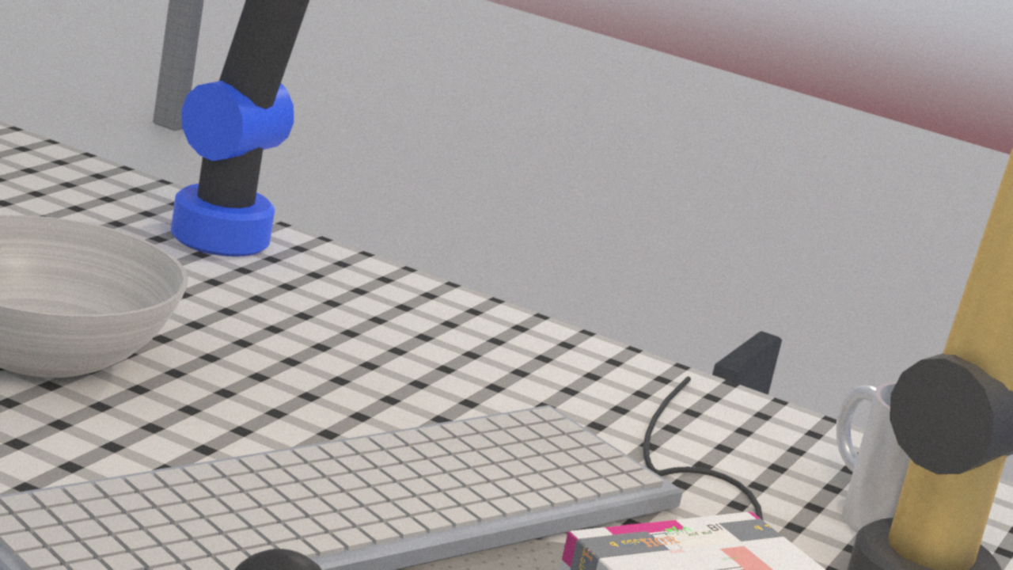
> The keyboard at x=342, y=500 or the spot at pixel x=273, y=108, which one's closer?
The keyboard at x=342, y=500
> Report the depth value at the spot at pixel x=116, y=391.
50.2 inches
> Depth reading at the spot at pixel x=985, y=286?
44.2 inches
> How far off is the spot at pixel x=508, y=121 from whoever took this picture?
190.0 inches
> What's the distance from my viewpoint to the spot at pixel x=602, y=501?
48.0 inches
> Distance between the spot at pixel x=273, y=108 and the keyboard at x=342, y=500 please
18.3 inches
> I'd like the distance from the camera to the spot at pixel x=62, y=559.
40.5 inches
> how far between the spot at pixel x=602, y=501 and the spot at pixel x=116, y=391
12.5 inches
